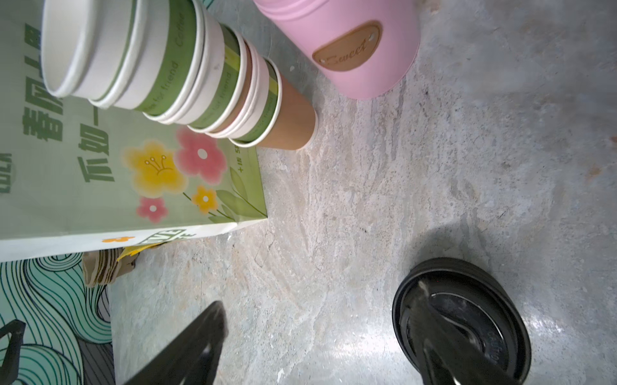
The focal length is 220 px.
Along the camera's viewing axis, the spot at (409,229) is 9 inches out.
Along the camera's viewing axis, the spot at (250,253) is 13 inches out.
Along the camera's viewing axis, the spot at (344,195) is 10 inches out.
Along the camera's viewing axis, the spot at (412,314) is 3 inches out.
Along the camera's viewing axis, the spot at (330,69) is 8 inches out.
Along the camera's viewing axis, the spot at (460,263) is 7 inches out.
